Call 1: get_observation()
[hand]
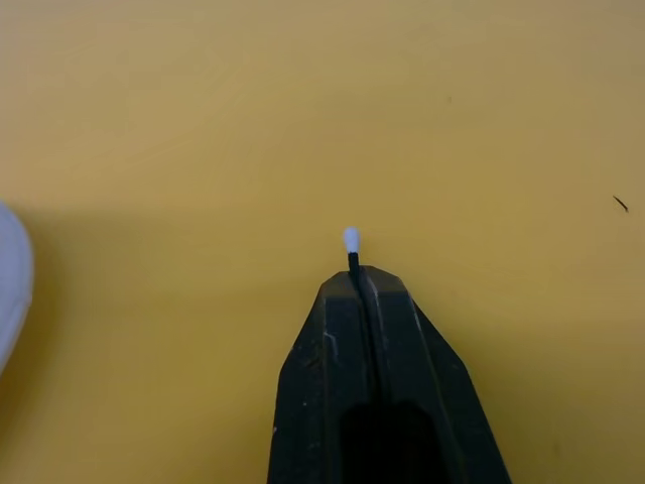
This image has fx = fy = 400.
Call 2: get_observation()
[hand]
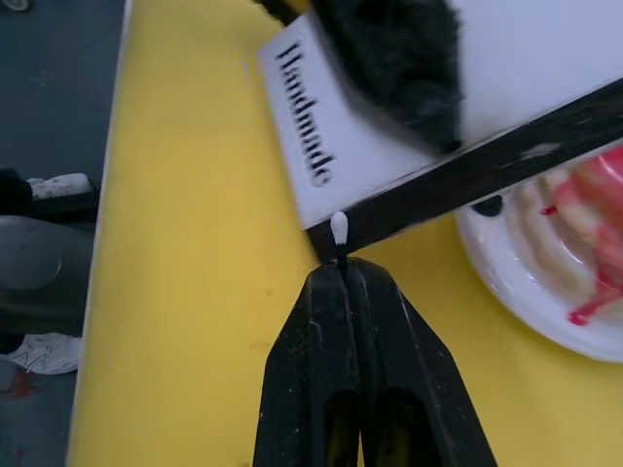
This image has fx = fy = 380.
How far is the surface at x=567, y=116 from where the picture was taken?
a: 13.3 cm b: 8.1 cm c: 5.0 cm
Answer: b
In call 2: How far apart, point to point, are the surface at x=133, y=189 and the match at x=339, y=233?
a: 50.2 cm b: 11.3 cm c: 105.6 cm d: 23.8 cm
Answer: b
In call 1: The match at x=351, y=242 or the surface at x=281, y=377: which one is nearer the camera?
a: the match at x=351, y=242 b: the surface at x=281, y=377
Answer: b
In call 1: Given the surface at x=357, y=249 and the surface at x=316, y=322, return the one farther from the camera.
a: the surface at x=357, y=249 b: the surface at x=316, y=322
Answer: a
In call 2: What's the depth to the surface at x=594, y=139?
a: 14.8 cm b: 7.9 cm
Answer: b
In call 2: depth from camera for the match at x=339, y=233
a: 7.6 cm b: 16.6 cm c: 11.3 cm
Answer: c
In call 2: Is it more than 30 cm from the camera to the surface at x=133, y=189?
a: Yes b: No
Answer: b
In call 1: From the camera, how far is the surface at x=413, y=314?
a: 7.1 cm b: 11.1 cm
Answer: a
